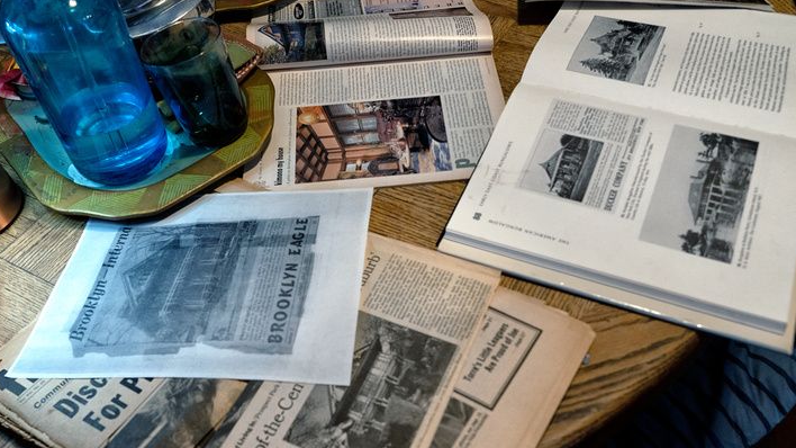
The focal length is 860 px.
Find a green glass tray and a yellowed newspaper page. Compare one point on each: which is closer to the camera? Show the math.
Green glass tray: pixel (145, 194), depth ≈ 75.0 cm
Yellowed newspaper page: pixel (493, 420), depth ≈ 59.2 cm
Comparison: 59.2 < 75.0
Answer: yellowed newspaper page
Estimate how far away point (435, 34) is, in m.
0.865
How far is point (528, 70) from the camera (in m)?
0.830
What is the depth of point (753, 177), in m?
0.713
